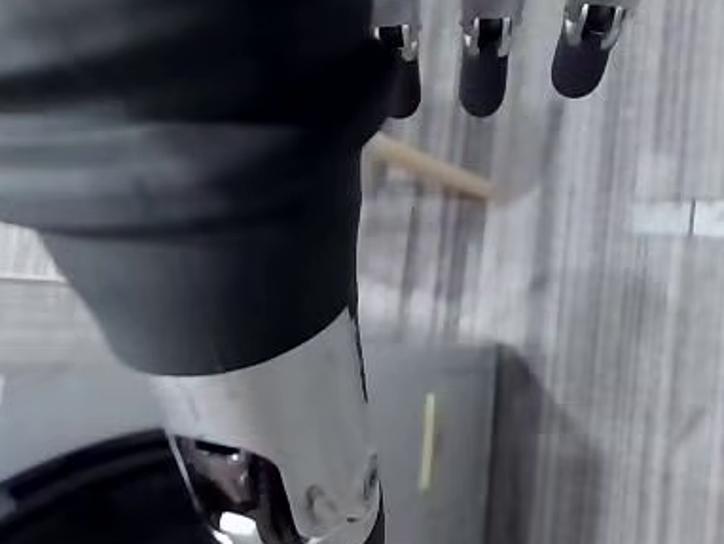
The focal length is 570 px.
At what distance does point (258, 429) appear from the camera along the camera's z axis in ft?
0.186

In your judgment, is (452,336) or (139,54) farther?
(452,336)

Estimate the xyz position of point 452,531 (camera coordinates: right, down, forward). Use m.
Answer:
(0.098, 0.278, 0.616)

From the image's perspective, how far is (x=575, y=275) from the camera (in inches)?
25.11

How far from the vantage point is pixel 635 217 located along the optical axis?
23.29 inches

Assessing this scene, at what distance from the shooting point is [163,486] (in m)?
0.388

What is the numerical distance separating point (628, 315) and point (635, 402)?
0.300 ft

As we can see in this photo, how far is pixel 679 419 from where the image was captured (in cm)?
54.8

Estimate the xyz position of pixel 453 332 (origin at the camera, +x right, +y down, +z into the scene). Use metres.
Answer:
(0.125, 0.081, 0.758)

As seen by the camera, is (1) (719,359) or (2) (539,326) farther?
(2) (539,326)

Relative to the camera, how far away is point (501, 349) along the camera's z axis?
2.303ft

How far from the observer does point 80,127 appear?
0.153 feet

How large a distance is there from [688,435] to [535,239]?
26.8cm

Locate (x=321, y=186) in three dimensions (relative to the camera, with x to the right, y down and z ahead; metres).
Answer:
(-0.003, -0.008, 0.050)

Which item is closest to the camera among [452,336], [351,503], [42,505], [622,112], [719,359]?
[351,503]

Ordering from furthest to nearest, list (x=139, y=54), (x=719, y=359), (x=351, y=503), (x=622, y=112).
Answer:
(x=622, y=112), (x=719, y=359), (x=351, y=503), (x=139, y=54)

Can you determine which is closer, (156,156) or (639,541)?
(156,156)

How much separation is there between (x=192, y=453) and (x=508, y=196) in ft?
2.270

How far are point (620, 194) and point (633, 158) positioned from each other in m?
0.042

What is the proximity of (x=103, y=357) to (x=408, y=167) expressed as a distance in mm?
380

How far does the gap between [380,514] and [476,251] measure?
2.240 feet

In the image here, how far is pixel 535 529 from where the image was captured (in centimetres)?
65.1

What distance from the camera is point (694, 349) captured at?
0.541 meters
